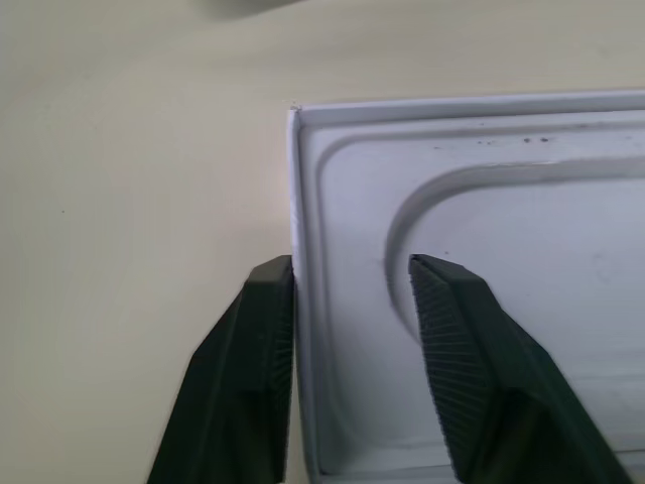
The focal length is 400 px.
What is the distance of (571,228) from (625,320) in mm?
27

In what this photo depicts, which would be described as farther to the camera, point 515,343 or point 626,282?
point 626,282

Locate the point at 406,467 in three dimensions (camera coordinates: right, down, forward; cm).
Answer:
(1.9, 4.9, 8.5)

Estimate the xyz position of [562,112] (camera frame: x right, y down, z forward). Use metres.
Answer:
(0.073, -0.038, 0.117)

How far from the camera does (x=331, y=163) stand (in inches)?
4.38

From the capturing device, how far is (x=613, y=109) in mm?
118

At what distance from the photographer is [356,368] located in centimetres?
9.3

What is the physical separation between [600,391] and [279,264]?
85mm

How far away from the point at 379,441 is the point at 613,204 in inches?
3.74

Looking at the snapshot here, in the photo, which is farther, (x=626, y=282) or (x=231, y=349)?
(x=626, y=282)

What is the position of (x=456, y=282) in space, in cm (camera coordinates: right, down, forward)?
(2.6, 0.8, 7.6)

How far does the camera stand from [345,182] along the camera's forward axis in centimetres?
11.0

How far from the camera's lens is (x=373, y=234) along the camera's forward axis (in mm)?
105

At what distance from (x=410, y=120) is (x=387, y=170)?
18mm

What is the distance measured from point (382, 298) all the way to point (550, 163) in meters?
0.065

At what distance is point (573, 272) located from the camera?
0.109 meters

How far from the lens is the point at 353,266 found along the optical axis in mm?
102

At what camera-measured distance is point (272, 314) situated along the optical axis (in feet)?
0.229

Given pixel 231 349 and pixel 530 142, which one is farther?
pixel 530 142

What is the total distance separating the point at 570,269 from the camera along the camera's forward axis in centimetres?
10.9

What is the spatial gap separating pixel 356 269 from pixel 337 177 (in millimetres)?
26
